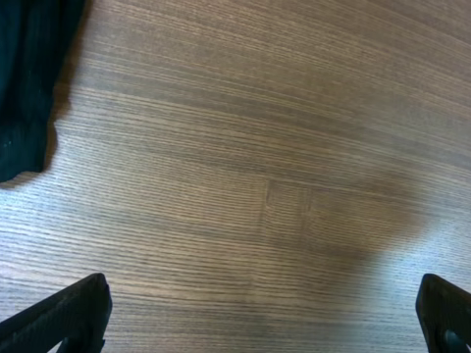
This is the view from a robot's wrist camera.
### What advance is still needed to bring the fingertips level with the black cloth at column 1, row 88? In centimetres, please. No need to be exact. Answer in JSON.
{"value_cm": 10}

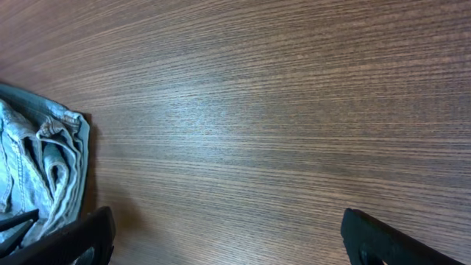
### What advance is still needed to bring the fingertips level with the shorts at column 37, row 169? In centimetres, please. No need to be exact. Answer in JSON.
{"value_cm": 16}

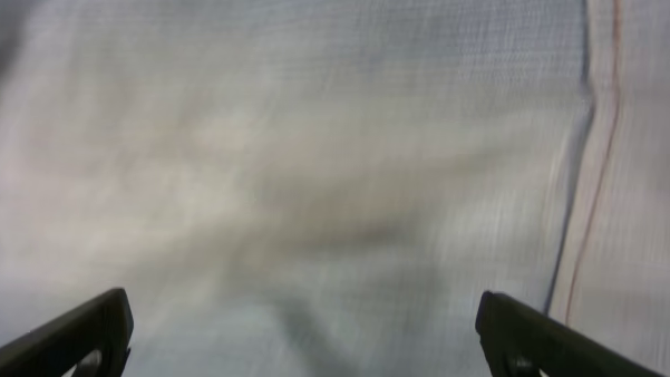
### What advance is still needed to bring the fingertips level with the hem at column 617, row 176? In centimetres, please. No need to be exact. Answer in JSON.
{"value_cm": 3}

